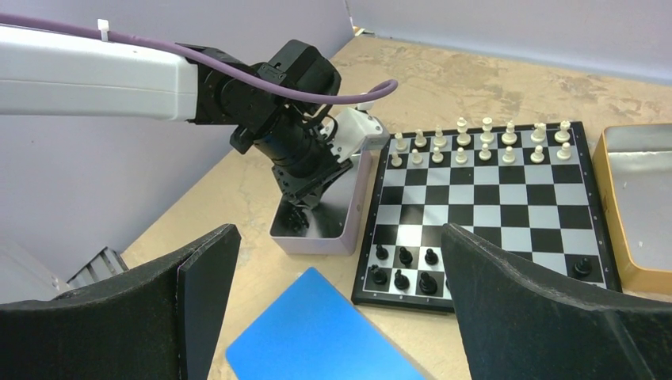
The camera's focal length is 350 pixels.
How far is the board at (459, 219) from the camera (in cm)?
41.5
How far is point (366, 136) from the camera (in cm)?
42.2
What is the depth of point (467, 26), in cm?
65.0
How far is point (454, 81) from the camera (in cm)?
62.2
